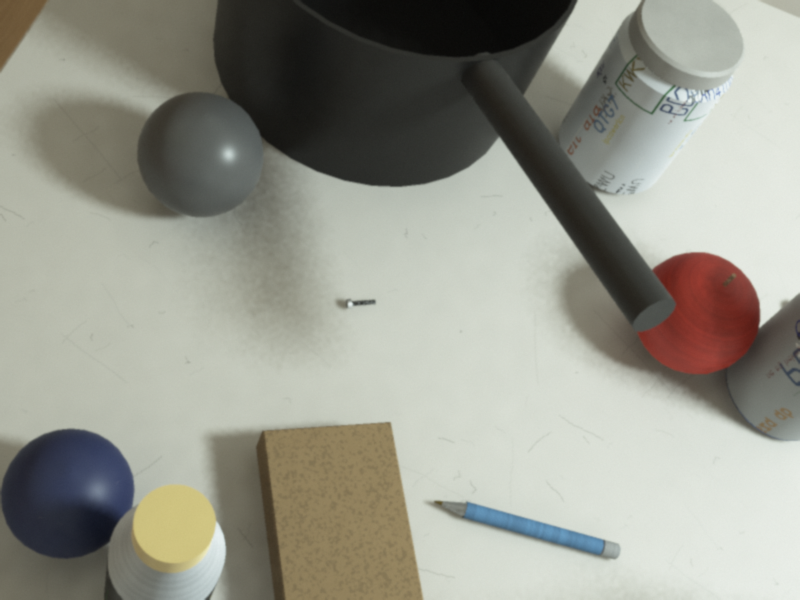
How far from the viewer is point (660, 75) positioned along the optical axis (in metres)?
0.60

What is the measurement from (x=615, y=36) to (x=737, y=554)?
29.7 centimetres

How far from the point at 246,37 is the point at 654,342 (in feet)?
0.92

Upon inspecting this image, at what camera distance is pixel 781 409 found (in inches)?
23.75

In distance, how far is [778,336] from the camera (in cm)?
59.0

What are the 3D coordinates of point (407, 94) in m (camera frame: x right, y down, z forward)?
(0.004, -0.108, 0.572)

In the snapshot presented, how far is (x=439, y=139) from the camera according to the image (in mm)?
615

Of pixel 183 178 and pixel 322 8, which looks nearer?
pixel 183 178

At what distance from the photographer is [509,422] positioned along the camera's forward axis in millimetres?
591

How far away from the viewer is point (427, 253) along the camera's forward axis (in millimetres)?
632

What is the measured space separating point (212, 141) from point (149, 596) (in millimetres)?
237

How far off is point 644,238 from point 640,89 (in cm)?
10.6

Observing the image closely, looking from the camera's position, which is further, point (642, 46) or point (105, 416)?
point (642, 46)

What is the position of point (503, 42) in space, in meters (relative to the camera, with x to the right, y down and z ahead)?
(0.068, -0.170, 0.718)

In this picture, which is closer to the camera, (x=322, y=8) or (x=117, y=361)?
(x=117, y=361)

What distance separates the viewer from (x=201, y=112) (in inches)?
21.92

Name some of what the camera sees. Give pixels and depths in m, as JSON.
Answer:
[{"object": "jar", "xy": [651, 92], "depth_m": 0.609}, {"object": "pen", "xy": [534, 528], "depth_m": 0.555}]

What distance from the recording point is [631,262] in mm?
483
